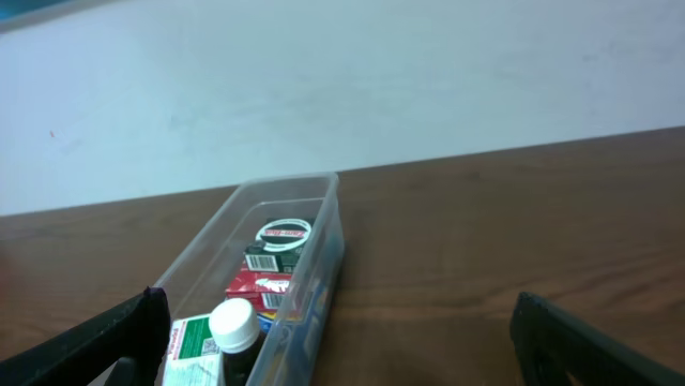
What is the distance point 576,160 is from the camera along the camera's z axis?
514 mm

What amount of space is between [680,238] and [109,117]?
0.856 meters

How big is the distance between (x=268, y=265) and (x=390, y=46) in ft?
1.228

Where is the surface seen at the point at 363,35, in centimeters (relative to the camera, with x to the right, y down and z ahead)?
(3.6, -23.1, 51.5)

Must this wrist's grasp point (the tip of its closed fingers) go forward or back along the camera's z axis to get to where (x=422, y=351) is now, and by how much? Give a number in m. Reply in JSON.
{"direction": "forward", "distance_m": 0.206}

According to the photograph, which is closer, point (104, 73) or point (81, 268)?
point (81, 268)

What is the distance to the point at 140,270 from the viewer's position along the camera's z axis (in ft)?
1.630

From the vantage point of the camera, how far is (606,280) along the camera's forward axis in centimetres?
32.3

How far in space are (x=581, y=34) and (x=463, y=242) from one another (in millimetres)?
339

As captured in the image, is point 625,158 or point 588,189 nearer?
point 588,189

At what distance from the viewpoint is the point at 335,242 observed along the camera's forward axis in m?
0.394

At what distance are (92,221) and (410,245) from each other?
24.98 inches

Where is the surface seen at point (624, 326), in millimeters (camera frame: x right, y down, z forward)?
(233, 110, 282)

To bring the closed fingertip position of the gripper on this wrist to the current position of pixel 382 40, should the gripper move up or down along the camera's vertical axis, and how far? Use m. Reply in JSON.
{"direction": "up", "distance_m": 0.259}

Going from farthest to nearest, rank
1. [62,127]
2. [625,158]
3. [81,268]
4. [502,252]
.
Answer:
[62,127] → [81,268] → [625,158] → [502,252]

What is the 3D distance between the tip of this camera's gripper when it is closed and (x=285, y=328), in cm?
16.8

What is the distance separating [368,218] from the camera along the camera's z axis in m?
0.496

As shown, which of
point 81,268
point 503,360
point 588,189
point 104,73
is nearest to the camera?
point 503,360

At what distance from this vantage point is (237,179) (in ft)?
2.228

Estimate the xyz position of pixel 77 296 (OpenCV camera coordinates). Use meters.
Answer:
(-0.362, 0.145, 0.475)

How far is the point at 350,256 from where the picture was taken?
43.2cm

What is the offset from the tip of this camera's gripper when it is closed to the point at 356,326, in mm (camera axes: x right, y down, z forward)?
(17, 97, 244)

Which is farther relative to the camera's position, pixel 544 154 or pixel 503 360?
pixel 544 154

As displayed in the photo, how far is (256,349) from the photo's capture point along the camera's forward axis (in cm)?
22.6

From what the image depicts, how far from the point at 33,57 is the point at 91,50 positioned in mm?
122

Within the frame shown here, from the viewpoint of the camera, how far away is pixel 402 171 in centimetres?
60.0

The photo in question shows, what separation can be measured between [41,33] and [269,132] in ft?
1.381
